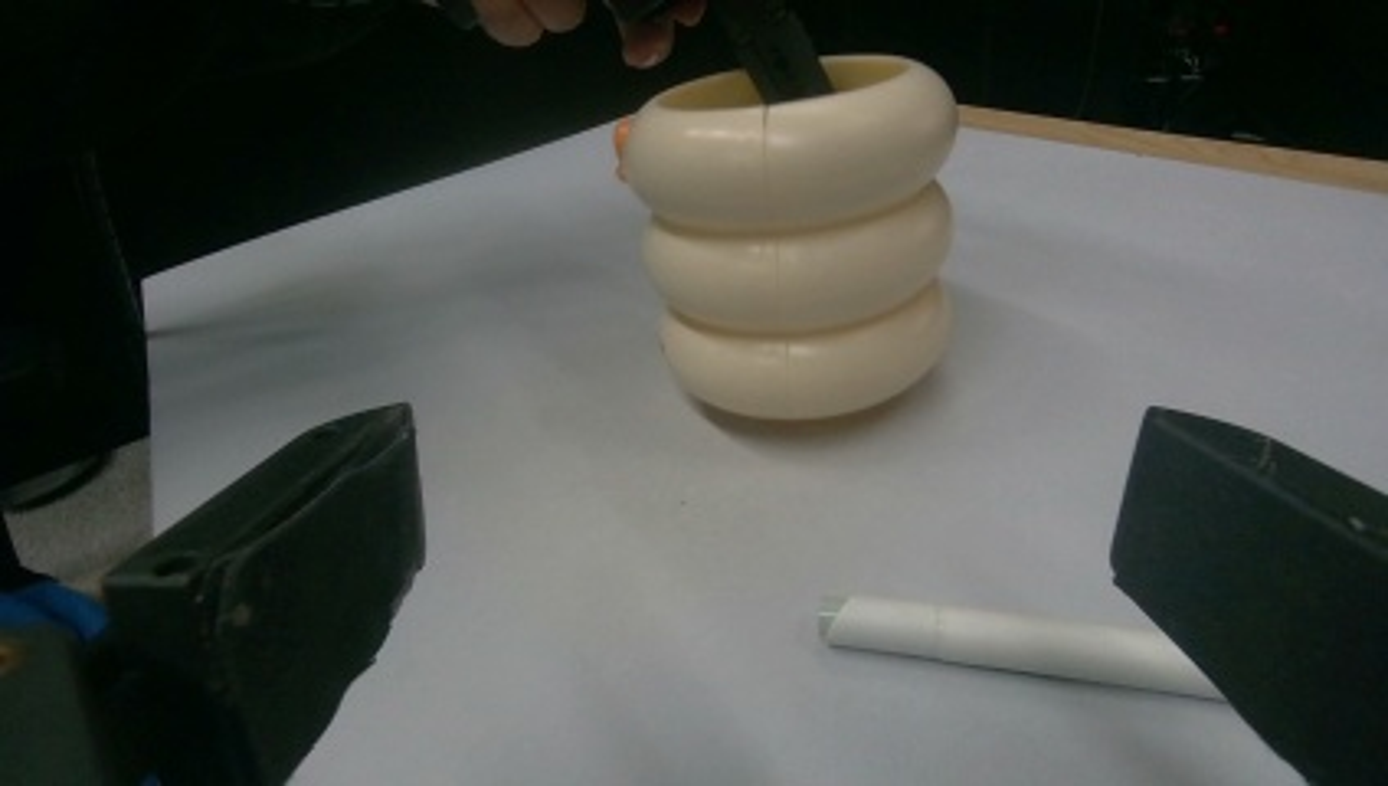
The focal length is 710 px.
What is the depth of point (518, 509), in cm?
24.0
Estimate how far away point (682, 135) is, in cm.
19.9
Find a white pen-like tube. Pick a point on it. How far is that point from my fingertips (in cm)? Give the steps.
Where the fingertips would meet: at (749, 434), depth ≈ 11.2 cm
White pen-like tube: at (1052, 646), depth ≈ 16.1 cm
Ahead = object depth - fingertip depth = 16.1 - 11.2 = 4.9 cm
Right of the fingertips ≈ 7.3 cm
Down from the fingertips ≈ 5.1 cm
Straight-line distance = √(ahead² + right² + down²) = √(4.9² + 7.3² + 5.1²) = 10.2 cm
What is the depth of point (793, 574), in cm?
20.0
